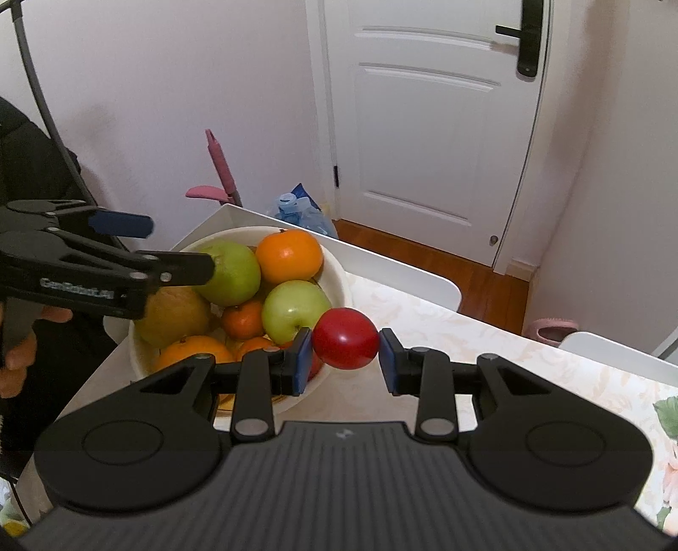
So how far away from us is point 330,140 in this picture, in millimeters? about 1262 mm
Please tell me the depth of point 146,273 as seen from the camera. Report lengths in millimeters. about 123 mm
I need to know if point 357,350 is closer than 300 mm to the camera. yes
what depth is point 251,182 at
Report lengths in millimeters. about 1023 mm
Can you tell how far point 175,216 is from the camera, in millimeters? about 785 mm
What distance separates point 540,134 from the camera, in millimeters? about 810 mm
